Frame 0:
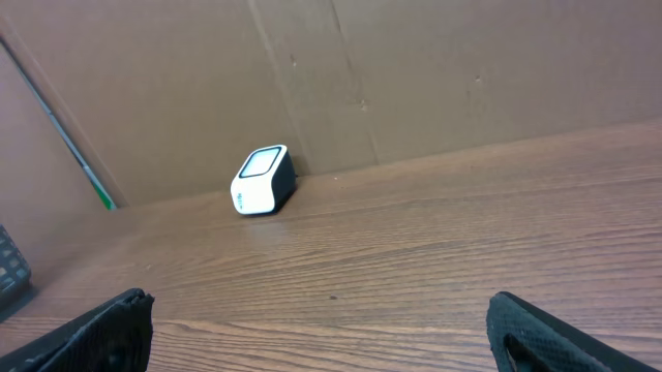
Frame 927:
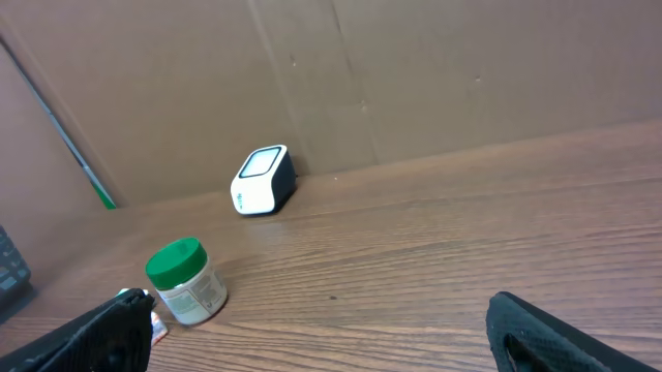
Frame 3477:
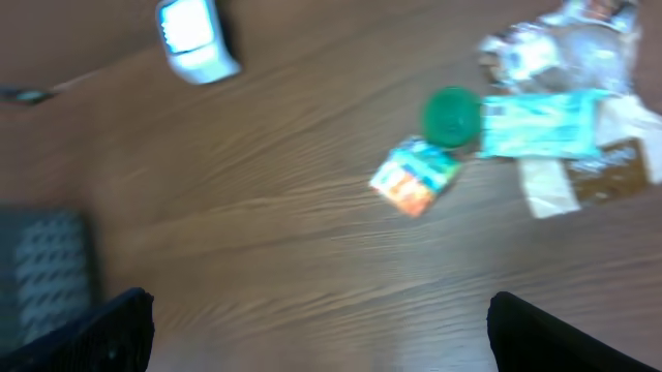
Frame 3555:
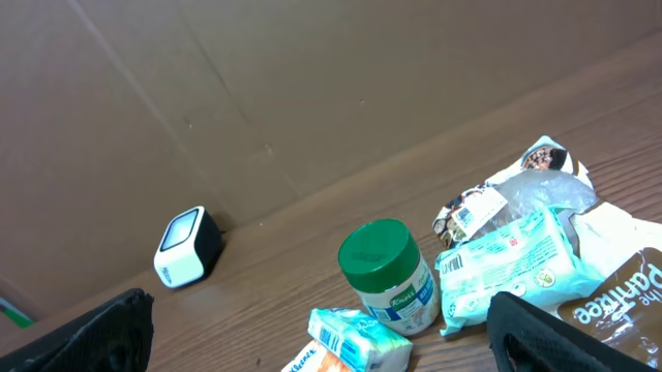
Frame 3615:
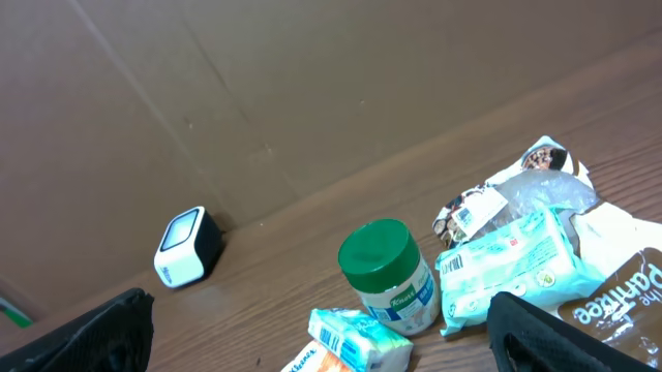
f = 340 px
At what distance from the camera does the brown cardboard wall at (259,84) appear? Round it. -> 58 cm
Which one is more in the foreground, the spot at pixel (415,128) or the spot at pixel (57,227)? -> the spot at pixel (415,128)
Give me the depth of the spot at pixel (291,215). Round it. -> 62 cm
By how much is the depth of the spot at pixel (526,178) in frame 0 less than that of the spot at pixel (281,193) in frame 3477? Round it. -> 10 cm
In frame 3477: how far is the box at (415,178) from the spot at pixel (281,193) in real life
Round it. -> 22 cm
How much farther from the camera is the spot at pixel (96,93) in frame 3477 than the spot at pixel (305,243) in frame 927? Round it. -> 28 cm
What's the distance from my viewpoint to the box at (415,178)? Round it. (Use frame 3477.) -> 43 cm
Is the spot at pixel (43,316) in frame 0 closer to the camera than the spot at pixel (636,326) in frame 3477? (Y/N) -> N
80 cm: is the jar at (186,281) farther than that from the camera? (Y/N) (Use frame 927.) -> N
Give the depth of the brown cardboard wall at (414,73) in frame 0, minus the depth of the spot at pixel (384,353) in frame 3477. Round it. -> 9 cm
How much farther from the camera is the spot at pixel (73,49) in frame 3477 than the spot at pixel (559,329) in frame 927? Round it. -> 66 cm
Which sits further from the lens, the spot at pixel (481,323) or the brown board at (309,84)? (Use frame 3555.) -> the brown board at (309,84)
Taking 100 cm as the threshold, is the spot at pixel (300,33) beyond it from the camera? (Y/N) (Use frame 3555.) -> N
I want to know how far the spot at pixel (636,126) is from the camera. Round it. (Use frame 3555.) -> 37 cm
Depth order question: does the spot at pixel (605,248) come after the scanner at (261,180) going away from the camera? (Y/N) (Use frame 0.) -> N
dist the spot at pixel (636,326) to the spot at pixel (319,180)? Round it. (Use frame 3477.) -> 41 cm
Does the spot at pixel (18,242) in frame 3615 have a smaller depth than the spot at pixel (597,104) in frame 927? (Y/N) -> N
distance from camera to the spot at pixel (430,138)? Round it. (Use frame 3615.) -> 60 cm
